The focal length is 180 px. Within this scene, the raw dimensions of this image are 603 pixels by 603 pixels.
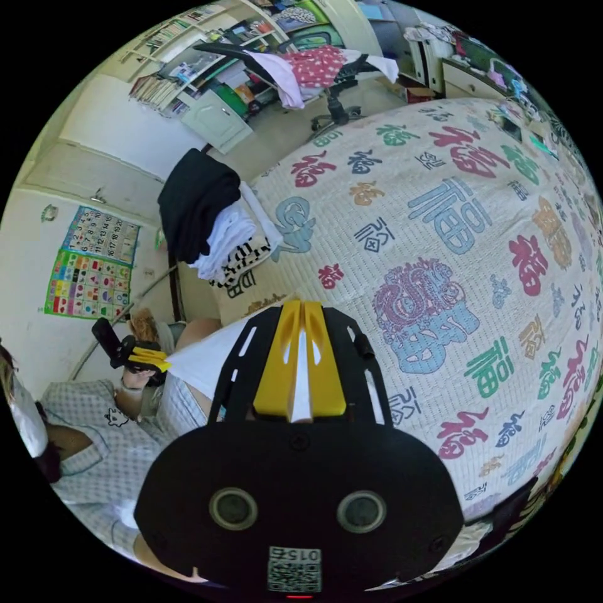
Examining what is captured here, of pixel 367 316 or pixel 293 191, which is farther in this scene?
pixel 293 191

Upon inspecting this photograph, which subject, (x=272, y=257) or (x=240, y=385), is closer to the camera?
(x=240, y=385)

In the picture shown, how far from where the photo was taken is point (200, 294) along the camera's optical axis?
3.703ft

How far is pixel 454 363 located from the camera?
0.198 m

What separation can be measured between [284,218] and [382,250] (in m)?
0.211

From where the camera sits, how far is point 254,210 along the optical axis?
34.2 centimetres

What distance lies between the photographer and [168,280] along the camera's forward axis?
119.1 centimetres

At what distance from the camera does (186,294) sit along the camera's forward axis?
3.933 feet

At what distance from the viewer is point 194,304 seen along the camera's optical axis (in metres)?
1.148

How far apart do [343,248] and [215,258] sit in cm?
23.1

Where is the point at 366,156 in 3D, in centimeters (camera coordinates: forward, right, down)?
(27.7, 13.4, -31.3)

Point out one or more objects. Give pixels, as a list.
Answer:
- chair (337,112)
- wall poster (92,264)

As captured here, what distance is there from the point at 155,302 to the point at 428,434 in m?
1.551

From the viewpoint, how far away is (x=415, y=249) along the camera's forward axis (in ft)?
0.777

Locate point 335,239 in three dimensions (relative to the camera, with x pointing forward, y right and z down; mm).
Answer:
(296, 57, -118)

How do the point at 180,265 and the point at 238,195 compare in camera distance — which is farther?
the point at 180,265

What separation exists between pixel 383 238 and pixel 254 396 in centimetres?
28.9

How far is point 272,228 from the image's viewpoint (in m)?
0.335
